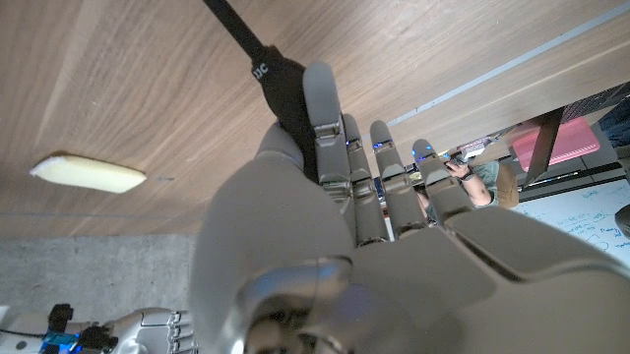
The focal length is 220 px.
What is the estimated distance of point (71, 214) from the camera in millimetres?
492

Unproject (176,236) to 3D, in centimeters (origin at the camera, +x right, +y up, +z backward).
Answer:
(-55.5, -17.8, -86.9)

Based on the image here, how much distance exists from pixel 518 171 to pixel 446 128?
1.46 m

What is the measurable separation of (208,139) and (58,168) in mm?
193

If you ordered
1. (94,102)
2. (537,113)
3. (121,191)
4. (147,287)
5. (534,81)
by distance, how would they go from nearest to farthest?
1. (94,102)
2. (534,81)
3. (121,191)
4. (537,113)
5. (147,287)

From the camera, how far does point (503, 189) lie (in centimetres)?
138.8

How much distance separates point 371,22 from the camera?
0.668 ft

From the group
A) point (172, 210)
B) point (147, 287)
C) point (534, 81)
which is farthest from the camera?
point (147, 287)

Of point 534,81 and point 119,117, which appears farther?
point 534,81

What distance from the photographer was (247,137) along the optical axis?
1.109ft

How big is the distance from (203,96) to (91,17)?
0.10 metres

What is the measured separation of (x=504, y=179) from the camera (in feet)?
4.54

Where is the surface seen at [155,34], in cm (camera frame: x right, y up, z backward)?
(-13.3, 11.6, -18.0)

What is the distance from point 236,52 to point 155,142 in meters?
0.19

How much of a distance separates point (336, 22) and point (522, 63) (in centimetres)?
28.3

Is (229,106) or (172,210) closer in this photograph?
(229,106)

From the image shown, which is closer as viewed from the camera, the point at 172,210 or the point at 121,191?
the point at 121,191

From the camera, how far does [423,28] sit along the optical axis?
0.721 feet

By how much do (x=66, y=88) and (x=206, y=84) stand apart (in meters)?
0.12

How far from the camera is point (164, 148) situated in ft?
1.07

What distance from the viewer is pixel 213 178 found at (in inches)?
17.76

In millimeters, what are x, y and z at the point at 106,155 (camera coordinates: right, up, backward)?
(-304, 43, -317)

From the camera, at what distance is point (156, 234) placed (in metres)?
0.81
